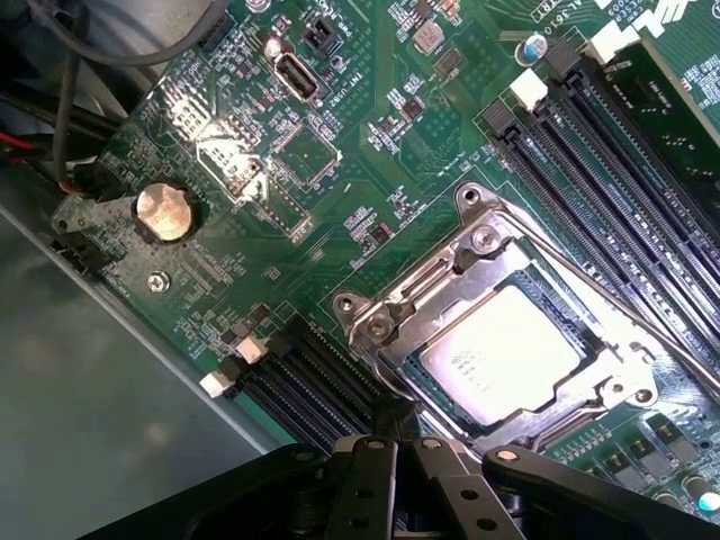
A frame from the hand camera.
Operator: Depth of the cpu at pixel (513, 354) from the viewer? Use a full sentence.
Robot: From the lens, the cpu at pixel (513, 354) is about 149 mm away.
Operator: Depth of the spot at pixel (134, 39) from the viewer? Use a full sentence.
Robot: From the lens, the spot at pixel (134, 39) is about 154 mm away.
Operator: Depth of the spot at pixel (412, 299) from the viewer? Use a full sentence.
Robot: From the lens, the spot at pixel (412, 299) is about 149 mm away.
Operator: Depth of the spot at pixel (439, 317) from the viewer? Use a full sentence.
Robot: From the lens, the spot at pixel (439, 317) is about 149 mm away.
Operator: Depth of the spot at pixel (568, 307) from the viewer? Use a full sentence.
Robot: From the lens, the spot at pixel (568, 307) is about 147 mm away.
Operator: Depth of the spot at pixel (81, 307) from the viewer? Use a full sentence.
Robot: From the lens, the spot at pixel (81, 307) is about 163 mm away.
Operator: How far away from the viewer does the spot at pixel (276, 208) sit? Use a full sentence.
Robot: From where the picture was taken, the spot at pixel (276, 208) is about 152 mm away.
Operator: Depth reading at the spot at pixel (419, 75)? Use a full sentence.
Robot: From the lens, the spot at pixel (419, 75) is about 134 mm away.
